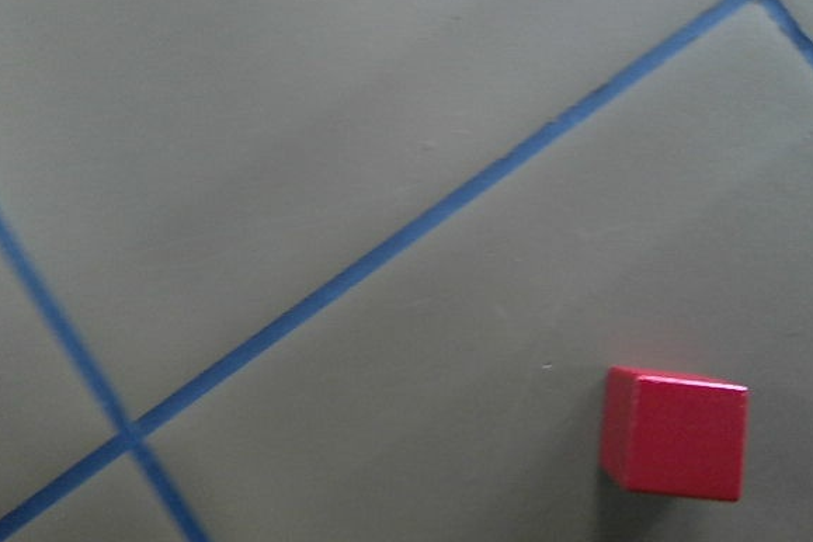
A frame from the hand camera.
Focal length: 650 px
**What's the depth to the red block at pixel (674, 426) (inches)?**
Roughly 11.1in from the viewpoint.

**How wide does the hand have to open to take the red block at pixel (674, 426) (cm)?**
Close to 6.4cm.

